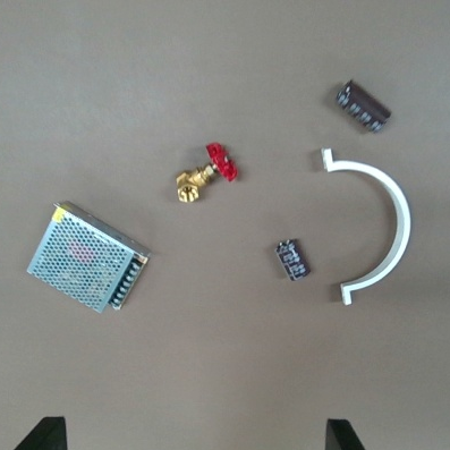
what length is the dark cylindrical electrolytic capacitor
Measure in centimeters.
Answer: 6.6 centimeters
